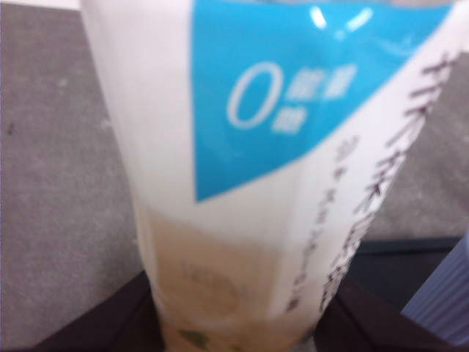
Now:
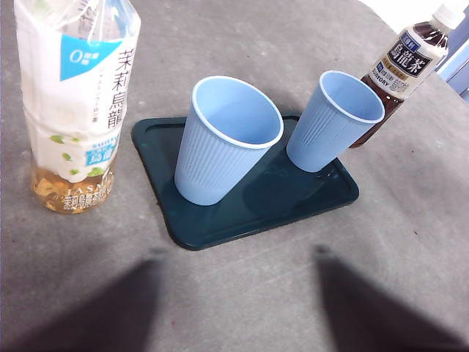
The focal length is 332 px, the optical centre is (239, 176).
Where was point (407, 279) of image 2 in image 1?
out of view
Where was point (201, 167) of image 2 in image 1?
out of view
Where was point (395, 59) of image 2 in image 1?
out of view
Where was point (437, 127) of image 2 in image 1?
out of view
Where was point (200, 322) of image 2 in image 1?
out of view
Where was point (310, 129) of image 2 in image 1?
out of view
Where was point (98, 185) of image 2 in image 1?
out of view
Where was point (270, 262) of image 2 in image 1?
out of view
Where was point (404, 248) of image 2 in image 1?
out of view
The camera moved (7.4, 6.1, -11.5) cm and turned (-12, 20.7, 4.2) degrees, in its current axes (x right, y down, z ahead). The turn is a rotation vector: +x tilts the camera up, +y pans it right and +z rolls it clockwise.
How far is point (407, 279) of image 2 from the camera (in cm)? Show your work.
In image 1: out of view, so can't triangulate
Estimated depth ≈ 39.5 cm
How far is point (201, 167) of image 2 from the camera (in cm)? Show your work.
In image 1: out of view, so can't triangulate
Estimated depth ≈ 28.8 cm
